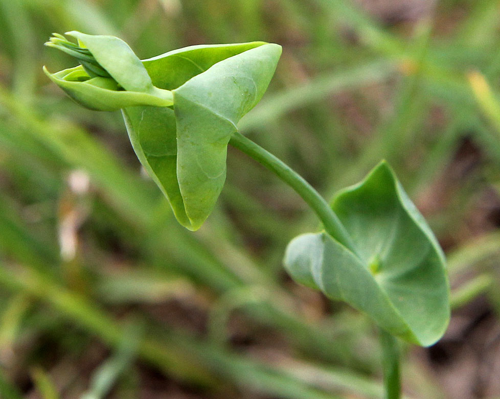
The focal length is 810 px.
Query: Determine the physical width of the blackstonia perfoliata specimen @ column 195, row 175. Answer in mm.
Result: Close to 27 millimetres.
Query: Please estimate how far the plant stem @ column 296, row 186 lies from the blackstonia perfoliata specimen @ column 195, row 175. Answer in mm.
Result: It's about 16 millimetres.
Query: Along the viewing direction, how far away is the plant stem @ column 296, row 186, in mm?
Result: Maybe 111 millimetres.
